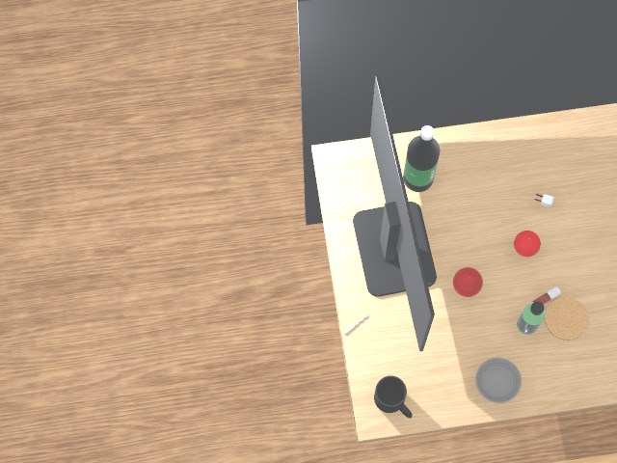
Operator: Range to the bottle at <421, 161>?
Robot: 3.12 m
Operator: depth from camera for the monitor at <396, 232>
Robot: 3.04 m
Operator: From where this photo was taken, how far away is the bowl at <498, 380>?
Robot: 3.16 m
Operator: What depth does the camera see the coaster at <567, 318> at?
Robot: 3.20 m
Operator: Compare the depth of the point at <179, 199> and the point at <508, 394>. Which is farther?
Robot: the point at <179, 199>
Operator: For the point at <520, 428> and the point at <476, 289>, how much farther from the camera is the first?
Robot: 0.89 m
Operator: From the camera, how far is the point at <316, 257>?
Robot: 4.24 m
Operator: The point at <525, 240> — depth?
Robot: 3.21 m
